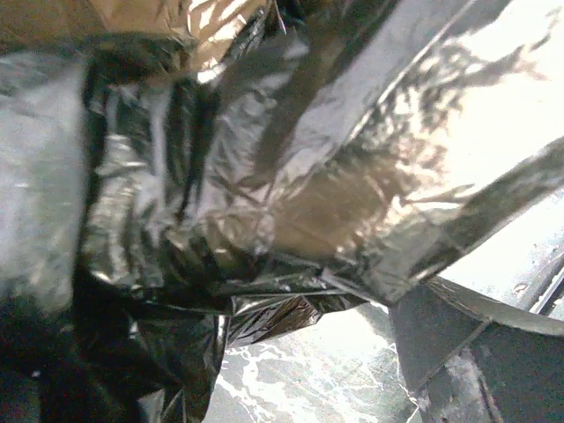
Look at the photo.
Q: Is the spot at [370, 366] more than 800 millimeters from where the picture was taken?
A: no
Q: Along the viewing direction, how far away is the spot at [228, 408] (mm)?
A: I'd estimate 354 millimeters.
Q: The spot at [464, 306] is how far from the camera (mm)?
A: The spot at [464, 306] sits about 80 millimeters away.
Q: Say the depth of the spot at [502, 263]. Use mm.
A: That's 309 millimeters.
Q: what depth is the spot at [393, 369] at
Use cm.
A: The camera is 32.7 centimeters from the spot at [393, 369].
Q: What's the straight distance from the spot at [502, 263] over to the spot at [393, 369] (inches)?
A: My estimate is 5.6 inches.
